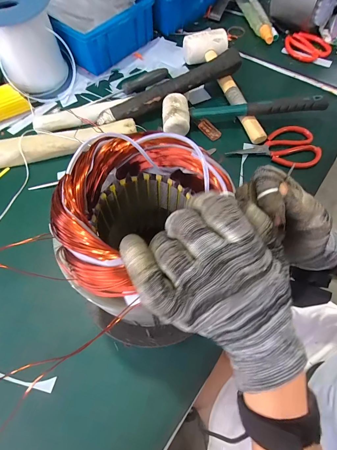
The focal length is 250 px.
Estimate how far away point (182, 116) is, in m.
0.435
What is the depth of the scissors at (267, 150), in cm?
44.5
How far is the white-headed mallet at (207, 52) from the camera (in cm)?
48.6
